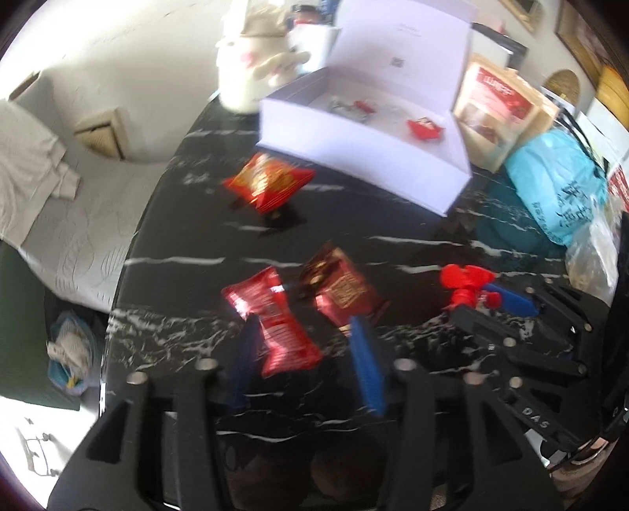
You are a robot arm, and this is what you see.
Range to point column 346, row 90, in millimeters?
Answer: Roughly 349 mm from the viewpoint.
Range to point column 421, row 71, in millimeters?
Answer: Roughly 284 mm from the viewpoint.
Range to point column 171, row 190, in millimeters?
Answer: Roughly 205 mm from the viewpoint.
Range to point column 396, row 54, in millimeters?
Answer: Roughly 283 mm from the viewpoint.
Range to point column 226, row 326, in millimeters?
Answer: Roughly 147 mm from the viewpoint.
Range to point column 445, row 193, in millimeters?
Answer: Roughly 208 mm from the viewpoint.
